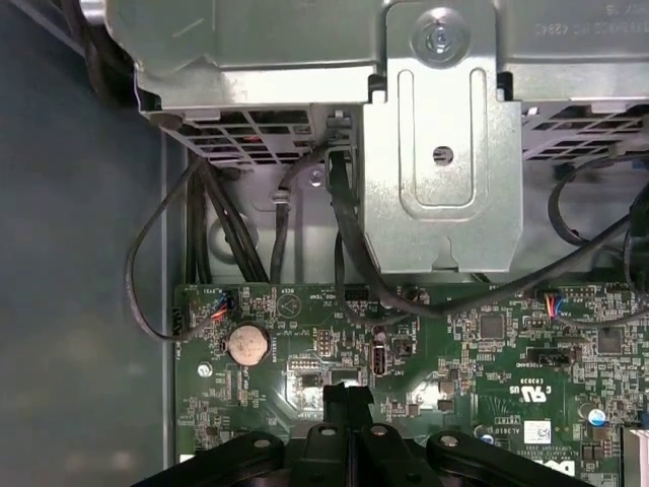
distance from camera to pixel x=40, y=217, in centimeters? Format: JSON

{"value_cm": 11.5}

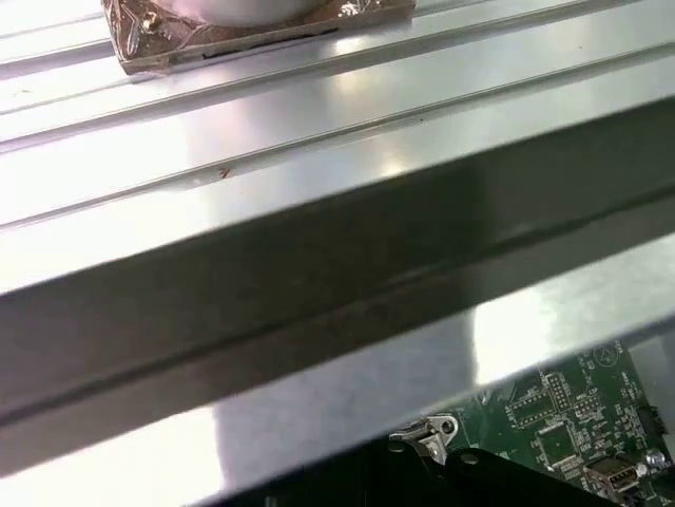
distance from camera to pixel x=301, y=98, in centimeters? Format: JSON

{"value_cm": 22.0}

